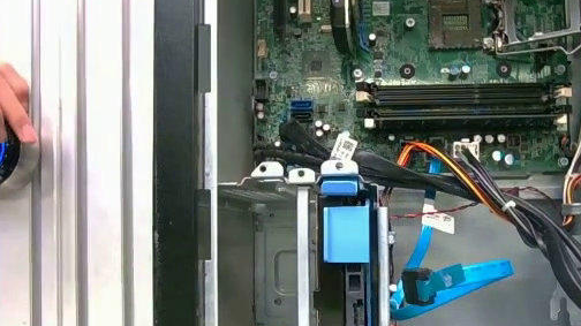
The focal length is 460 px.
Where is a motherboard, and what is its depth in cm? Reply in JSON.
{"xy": [384, 45], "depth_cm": 35.8}
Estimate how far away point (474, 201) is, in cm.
30.6
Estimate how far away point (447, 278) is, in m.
0.258
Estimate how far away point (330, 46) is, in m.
0.360
